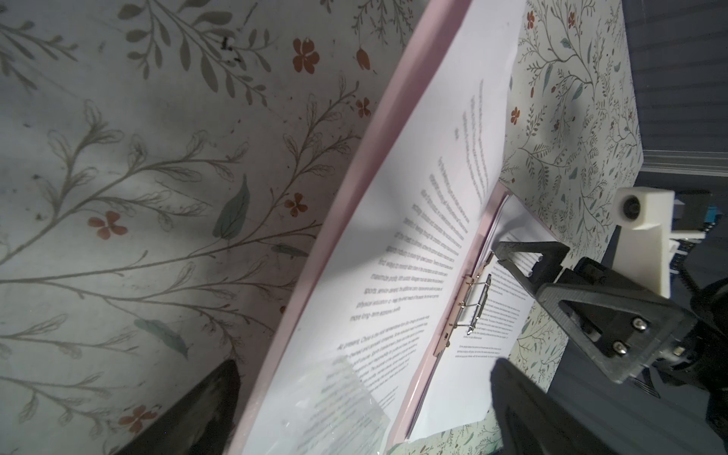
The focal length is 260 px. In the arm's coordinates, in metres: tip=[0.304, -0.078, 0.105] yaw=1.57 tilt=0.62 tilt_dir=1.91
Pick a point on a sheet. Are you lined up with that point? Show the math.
Sheet: at (461, 376)
Spot straight below the gripper: (282, 277)
Gap right in the image ≈ 0.227 m
Gap up in the image ≈ -0.202 m
Image right, in the arm's axes = (cos(yaw), sin(yaw)) = (cos(1.57), sin(1.57)) = (0.001, 1.000)
Image up, in the arm's axes = (-sin(yaw), cos(yaw)) = (-1.000, 0.001)
Move = gap right × image right + gap up × image up = 0.227 × (0.001, 1.000) + (-0.202) × (-1.000, 0.001) = (0.202, 0.227) m
New position = tip + move = (0.304, -0.078) + (0.202, 0.227) = (0.506, 0.149) m
Distance to move = √(0.202² + 0.227²) = 0.304 m
Lined up (within 0.02 m)? 0.304 ≥ 0.02, so no
